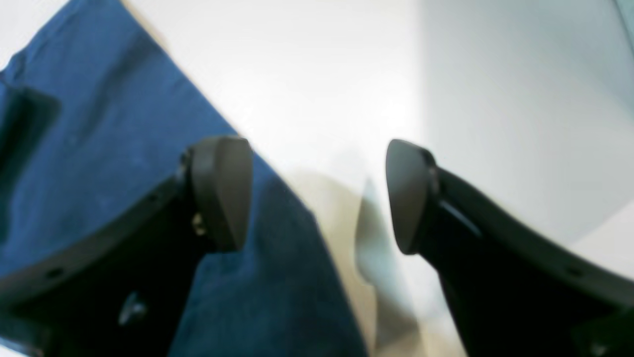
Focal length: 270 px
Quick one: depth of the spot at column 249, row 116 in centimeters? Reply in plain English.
Seen from the camera, the spot at column 249, row 116 lies at a depth of 14.6 centimeters.
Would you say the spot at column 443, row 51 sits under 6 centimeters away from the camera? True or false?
False
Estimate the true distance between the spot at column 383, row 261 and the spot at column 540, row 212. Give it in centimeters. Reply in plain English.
The distance separating the spot at column 383, row 261 and the spot at column 540, row 212 is roughly 7.5 centimeters.
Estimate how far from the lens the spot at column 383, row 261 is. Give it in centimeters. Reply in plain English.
The distance from the camera to the spot at column 383, row 261 is 12.4 centimeters.
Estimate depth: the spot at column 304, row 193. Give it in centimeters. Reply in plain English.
The spot at column 304, row 193 sits 13.4 centimeters from the camera.
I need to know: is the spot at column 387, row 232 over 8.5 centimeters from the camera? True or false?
True
